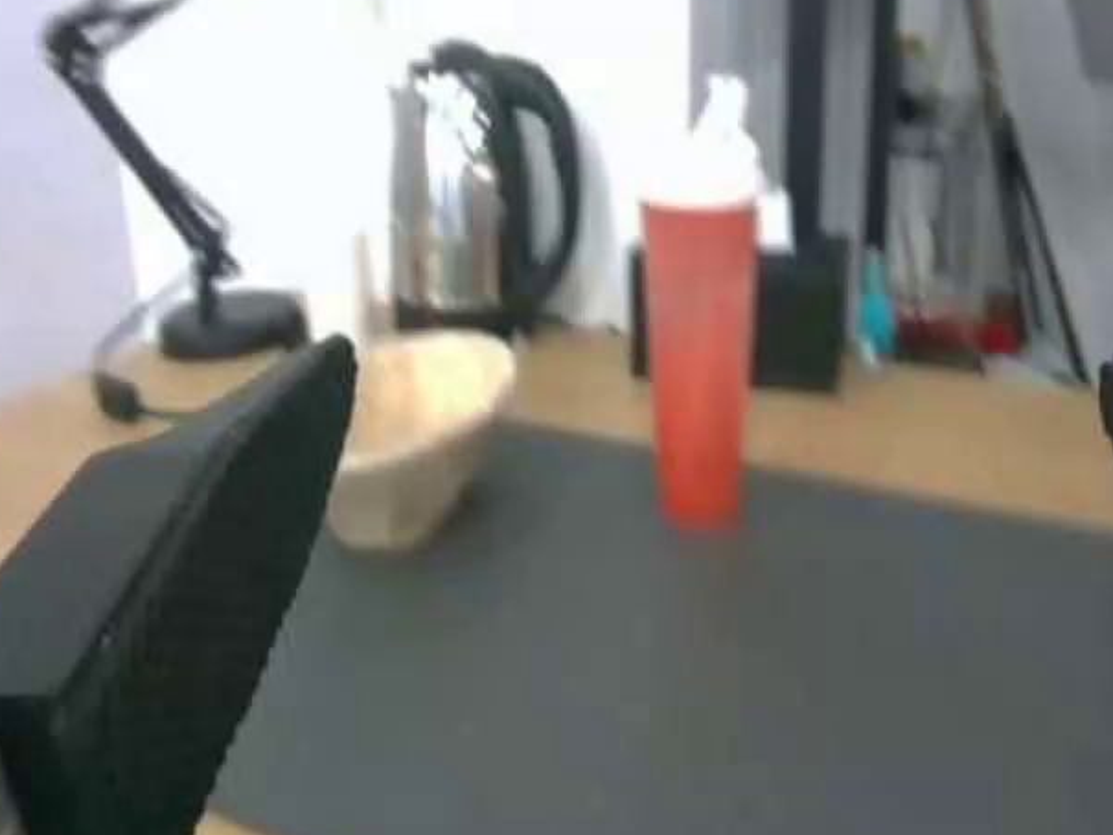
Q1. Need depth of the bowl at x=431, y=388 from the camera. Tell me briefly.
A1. The bowl at x=431, y=388 appears at a camera distance of 70.3 cm.

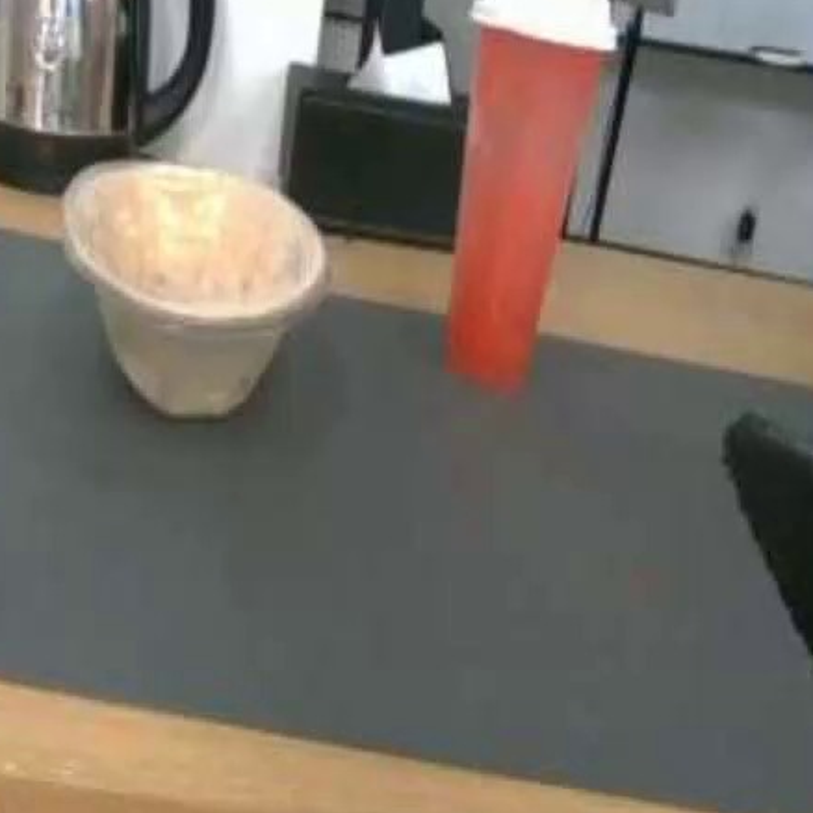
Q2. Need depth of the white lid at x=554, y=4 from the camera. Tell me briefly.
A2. The white lid at x=554, y=4 appears at a camera distance of 52.9 cm.

